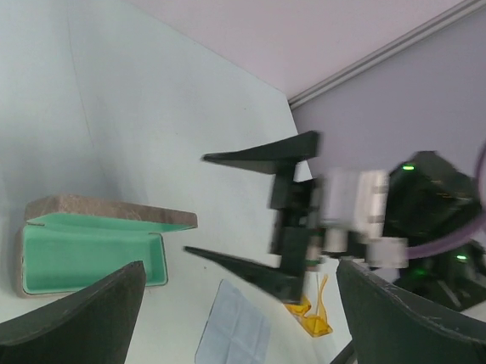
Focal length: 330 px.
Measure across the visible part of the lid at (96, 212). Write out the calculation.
Physical size ≈ 16.5 cm
Endpoints: (26, 208), (196, 218)
Apparent size = √((196 - 26)² + (218 - 208)²) = 170 px
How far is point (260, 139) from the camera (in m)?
0.729
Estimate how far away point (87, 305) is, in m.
0.080
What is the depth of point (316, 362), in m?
0.632
